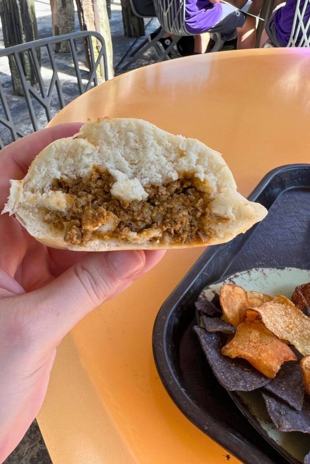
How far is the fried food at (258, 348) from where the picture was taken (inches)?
Somewhere near 12.0 inches.
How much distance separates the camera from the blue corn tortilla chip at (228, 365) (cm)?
30.3 centimeters or so.
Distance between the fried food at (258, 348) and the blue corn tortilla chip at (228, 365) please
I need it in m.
Roughly 0.022 meters.
